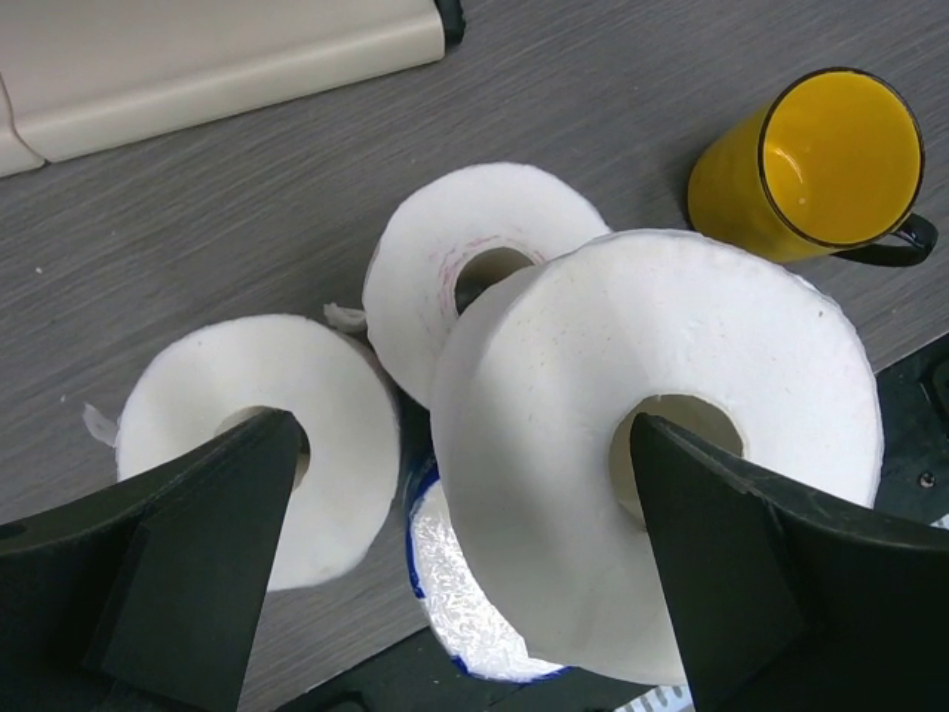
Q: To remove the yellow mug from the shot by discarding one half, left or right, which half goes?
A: right
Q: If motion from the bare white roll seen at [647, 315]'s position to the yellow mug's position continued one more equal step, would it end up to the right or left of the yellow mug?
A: right
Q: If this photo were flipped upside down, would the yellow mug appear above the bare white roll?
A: no
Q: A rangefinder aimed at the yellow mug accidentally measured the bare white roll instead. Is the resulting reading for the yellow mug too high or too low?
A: too low
